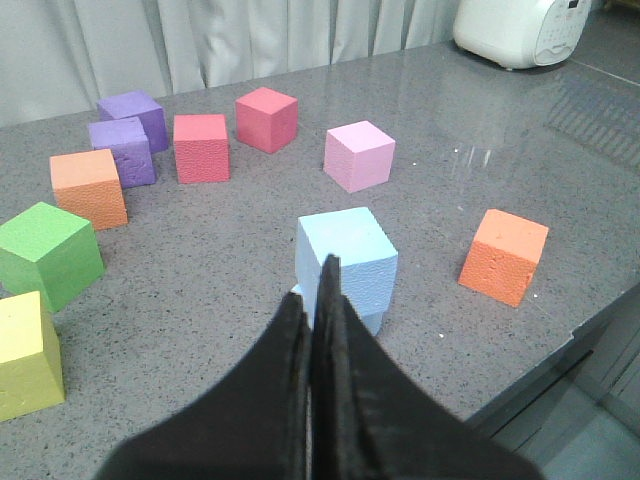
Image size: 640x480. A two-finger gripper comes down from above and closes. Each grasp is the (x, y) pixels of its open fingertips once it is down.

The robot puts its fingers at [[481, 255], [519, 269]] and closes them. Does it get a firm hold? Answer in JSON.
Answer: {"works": false, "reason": "too_narrow"}

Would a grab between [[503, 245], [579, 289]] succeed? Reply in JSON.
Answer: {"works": false, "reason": "finger_hits_object"}

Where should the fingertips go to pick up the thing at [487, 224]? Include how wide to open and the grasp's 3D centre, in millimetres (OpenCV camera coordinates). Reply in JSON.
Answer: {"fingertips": [[462, 241], [544, 272]], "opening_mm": 81, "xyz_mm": [179, 38, 486]}

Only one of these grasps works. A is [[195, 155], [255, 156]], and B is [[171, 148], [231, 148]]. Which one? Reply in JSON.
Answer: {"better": "B", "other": "finger_hits_object"}

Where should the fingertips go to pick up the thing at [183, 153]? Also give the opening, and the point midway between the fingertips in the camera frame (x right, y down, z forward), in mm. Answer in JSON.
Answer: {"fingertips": [[168, 150], [235, 148]], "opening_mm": 80, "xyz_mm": [-146, -84, 602]}

